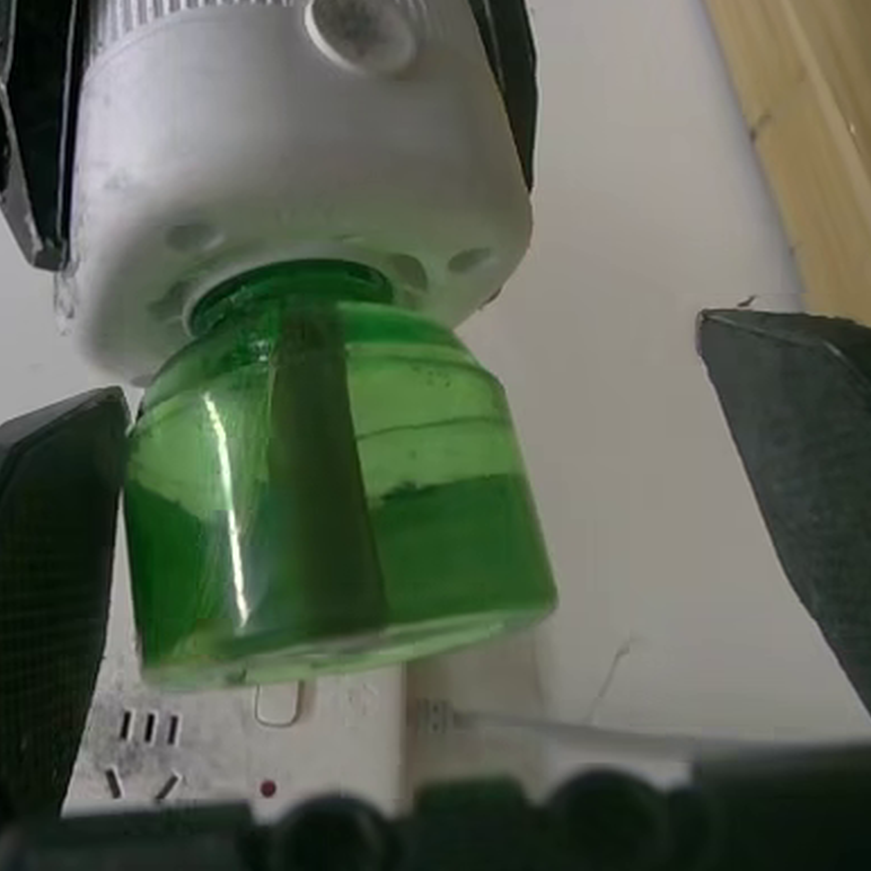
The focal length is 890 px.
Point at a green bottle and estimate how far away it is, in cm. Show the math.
Location: (258, 576)
Edge pixels: (125, 499), (512, 436)
Span in pixels = sqrt((512 - 125)**2 + (499 - 436)**2) = 392 px
Actual span ~ 3.9 cm
Distance from the camera = focal length * actual span / span in pixels = 890 * 3.9 / 392 = 8.9 cm
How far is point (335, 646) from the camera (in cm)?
8.6
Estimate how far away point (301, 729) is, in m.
0.217
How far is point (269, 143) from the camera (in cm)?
8.3
